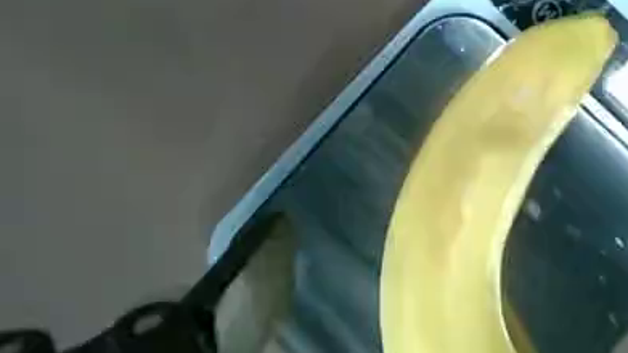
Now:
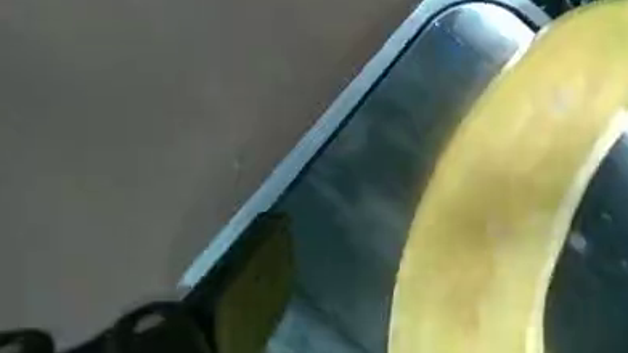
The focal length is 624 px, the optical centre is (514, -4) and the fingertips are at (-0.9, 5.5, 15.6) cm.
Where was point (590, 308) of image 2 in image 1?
[541, 263]
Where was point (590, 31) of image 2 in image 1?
[546, 42]
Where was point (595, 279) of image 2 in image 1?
[546, 240]
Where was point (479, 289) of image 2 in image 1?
[451, 238]
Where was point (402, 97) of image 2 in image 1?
[397, 90]
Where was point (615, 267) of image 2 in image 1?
[563, 229]
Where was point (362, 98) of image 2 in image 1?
[365, 89]
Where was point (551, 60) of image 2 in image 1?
[516, 64]
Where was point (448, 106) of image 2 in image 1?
[434, 98]
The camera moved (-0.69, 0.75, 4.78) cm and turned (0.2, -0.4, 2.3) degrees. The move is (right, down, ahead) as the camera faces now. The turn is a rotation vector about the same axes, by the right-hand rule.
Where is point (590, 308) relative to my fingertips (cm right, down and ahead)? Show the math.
In image 1: (541, 263)
Lens distortion: small
Without the rotation = (541, 263) rotated by (-0.2, 0.4, -2.3) degrees = (556, 264)
Disparity in y = 264 - 308 = -44 px
Pixels from centre = 264 - (-4) = 268 px
Depth = (focal length * move down - pixels from centre * move ahead) / disparity = (624 * 0.75 - 268 * 4.78) / (-44) = (468 - 1281.04) / (-44) = -813.04 / (-44) = 18.5 cm
Right of the camera: about 2.3 cm
Down from the camera: about 9.4 cm
Offset = (right, down, depth) - fingertips = (2.3, 9.4, 18.5) - (-0.9, 5.5, 15.6) = (3.2, 3.9, 2.9) cm
If I closed now, would that point be between the fingertips? no
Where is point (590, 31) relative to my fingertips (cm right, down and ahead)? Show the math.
In image 1: (546, 42)
Lens distortion: small
Without the rotation = (546, 42) rotated by (-0.2, 0.4, -2.3) degrees = (552, 43)
Disparity in x = 552 - 590 = -38 px
Pixels from centre = 552 - 514 = 38 px
Depth = (focal length * move right - pixels from centre * move ahead) / disparity = (624 * (-0.69) - 38 * 4.78) / (-38) = (-430.56 - 181.64) / (-38) = -612.2 / (-38) = 16.1 cm
Right of the camera = (x - centre x) * depth / focal length = (590 - 514) * 16.1 / 624 = 2.0 cm
Down from the camera = (y - centre y) * depth / focal length = (31 - (-4)) * 16.1 / 624 = 0.9 cm
Offset = (right, down, depth) - fingertips = (2.0, 0.9, 16.1) - (-0.9, 5.5, 15.6) = (2.9, -4.6, 0.5) cm
If I closed now, would that point be between the fingertips? no
